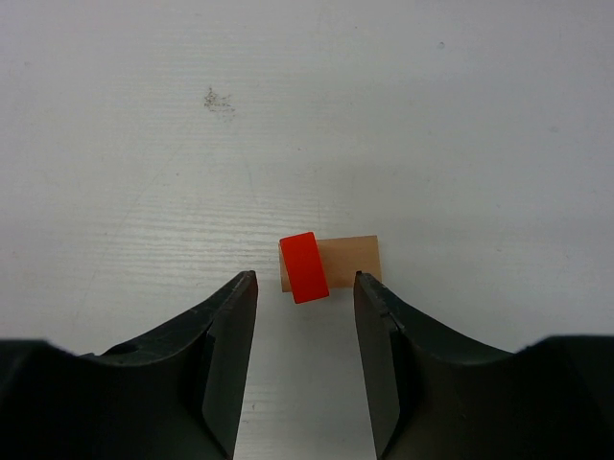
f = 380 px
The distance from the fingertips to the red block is 1.7 centimeters.
